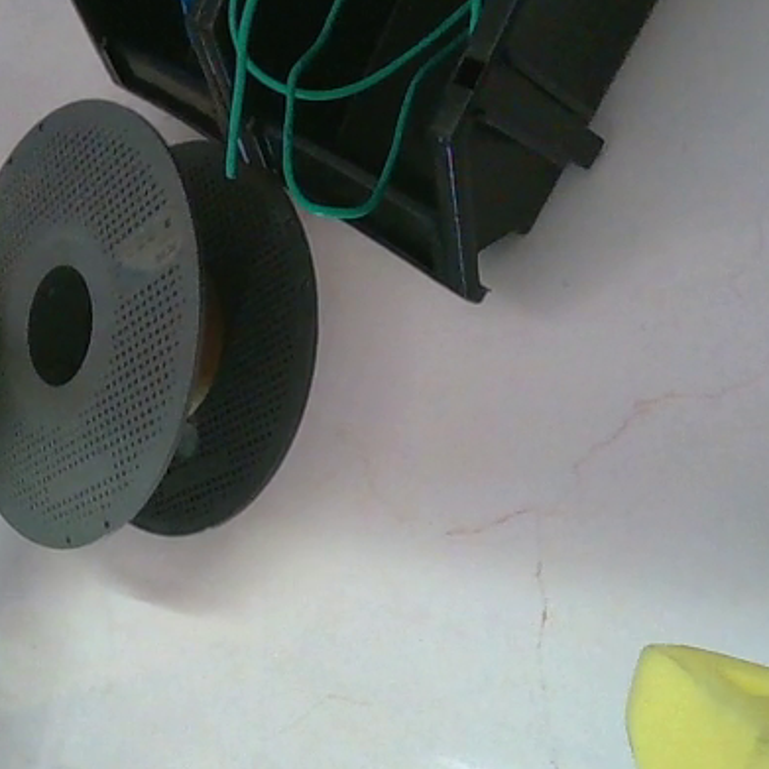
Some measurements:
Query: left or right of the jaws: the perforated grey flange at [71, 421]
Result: It's left for the perforated grey flange at [71, 421].
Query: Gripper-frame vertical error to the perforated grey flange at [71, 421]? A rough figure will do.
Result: You'd move 0.08m down.
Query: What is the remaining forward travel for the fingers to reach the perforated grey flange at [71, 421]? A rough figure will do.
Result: 0.23m along the approach axis.
